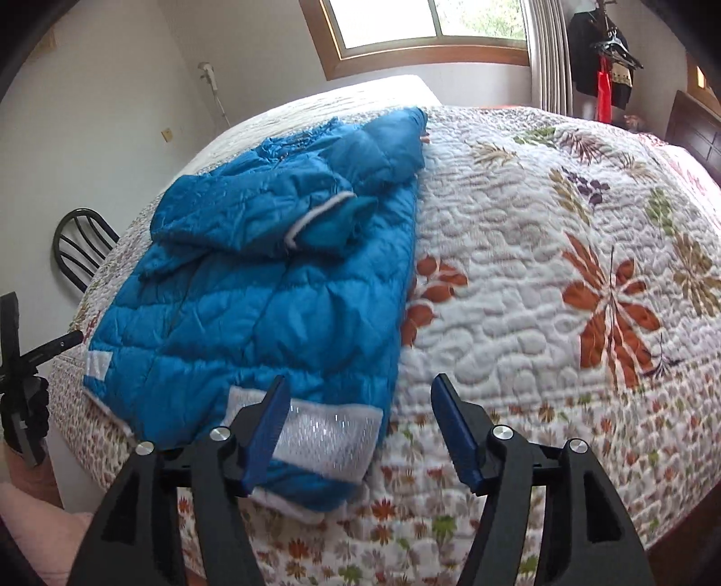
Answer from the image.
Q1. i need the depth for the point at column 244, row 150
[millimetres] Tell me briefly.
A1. 620 millimeters from the camera.

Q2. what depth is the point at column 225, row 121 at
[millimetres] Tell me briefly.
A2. The point at column 225, row 121 sits about 1556 millimeters away.

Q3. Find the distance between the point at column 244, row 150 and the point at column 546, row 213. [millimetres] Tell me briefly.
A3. Best guess: 724 millimeters.

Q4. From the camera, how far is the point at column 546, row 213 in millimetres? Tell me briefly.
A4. About 212 millimeters from the camera.

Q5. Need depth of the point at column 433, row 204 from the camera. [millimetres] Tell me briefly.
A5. Maybe 256 millimeters.

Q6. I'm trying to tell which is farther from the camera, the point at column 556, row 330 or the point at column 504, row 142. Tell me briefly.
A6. The point at column 504, row 142 is further away.

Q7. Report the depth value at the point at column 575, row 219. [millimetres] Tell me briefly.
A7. 222 millimeters or so.

